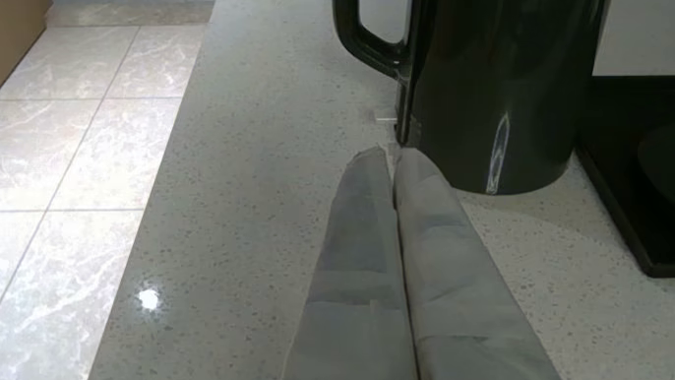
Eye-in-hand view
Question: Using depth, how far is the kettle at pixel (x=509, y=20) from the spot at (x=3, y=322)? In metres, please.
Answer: approx 1.478 metres

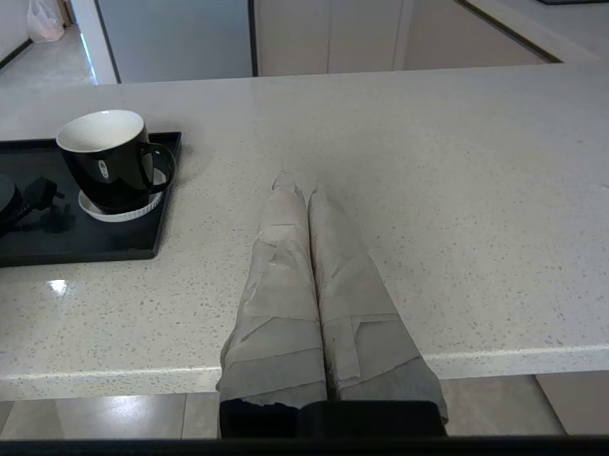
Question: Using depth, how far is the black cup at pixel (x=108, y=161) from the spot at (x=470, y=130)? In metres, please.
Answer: approx 0.469 metres

